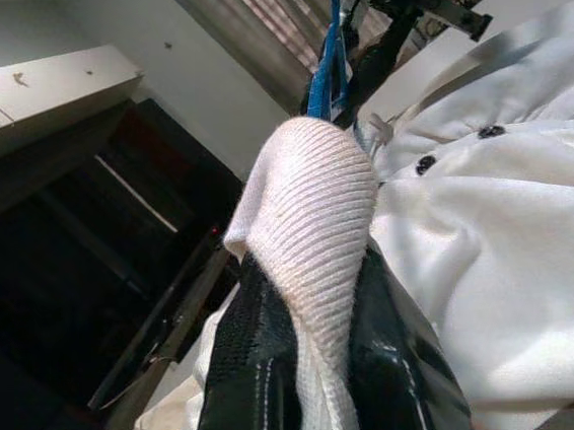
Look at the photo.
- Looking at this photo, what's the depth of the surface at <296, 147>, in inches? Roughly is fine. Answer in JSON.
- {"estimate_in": 3}
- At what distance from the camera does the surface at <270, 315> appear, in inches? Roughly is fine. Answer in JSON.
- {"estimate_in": 2}
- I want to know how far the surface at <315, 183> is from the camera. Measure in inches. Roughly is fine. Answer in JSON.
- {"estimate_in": 3}
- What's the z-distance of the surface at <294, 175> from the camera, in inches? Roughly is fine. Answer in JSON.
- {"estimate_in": 3}
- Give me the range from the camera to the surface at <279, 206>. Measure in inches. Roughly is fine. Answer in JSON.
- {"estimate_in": 3}
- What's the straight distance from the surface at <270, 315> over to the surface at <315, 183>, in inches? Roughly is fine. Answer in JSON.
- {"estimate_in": 1}
